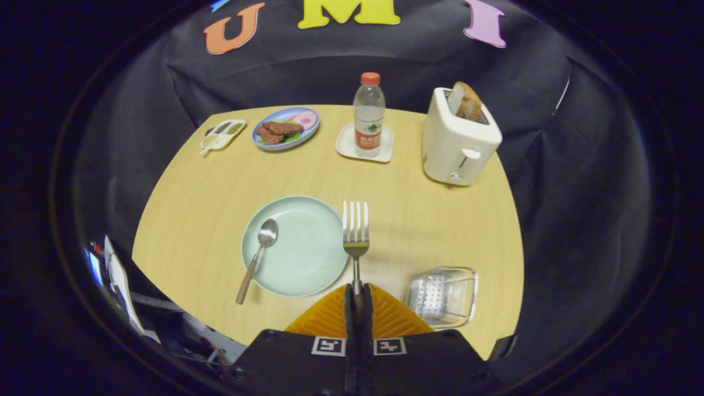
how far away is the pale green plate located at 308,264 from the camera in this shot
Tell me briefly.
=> Approximately 31.8 cm.
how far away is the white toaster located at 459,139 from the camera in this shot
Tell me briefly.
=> Approximately 28.1 cm.
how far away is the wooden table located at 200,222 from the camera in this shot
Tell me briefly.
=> Approximately 37.2 cm.
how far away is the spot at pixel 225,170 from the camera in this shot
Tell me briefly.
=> Approximately 46.0 cm.
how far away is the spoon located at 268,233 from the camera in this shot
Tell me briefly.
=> Approximately 34.4 cm.
